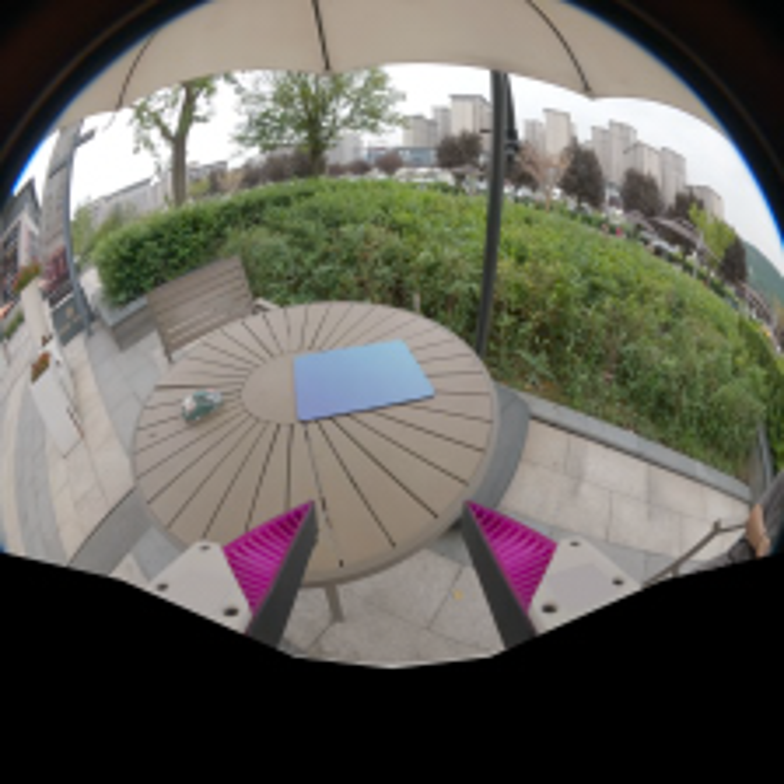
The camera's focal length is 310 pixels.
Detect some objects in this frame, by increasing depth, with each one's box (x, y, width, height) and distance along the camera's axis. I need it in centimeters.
- small crumpled packet: [182, 388, 42, 36]; 52.7 cm
- blue rectangular mat: [294, 340, 140, 80]; 62.9 cm
- brown wooden chair: [147, 259, 129, 101]; 110.7 cm

